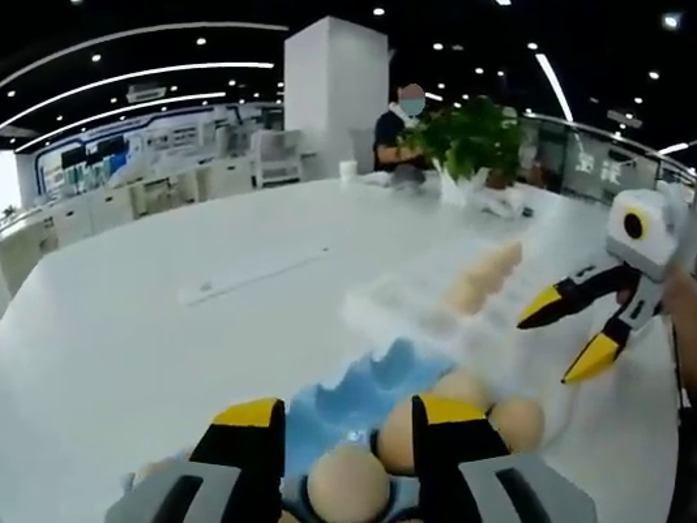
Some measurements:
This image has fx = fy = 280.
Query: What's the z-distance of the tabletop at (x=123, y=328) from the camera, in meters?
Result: 0.247m
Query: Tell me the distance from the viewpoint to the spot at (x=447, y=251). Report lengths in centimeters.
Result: 37.3cm
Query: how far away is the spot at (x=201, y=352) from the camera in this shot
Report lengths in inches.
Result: 9.1in
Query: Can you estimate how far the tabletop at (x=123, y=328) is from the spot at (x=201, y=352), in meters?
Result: 0.133m
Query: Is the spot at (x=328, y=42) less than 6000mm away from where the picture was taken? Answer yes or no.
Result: Yes
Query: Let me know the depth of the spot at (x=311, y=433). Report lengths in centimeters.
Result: 14.3cm
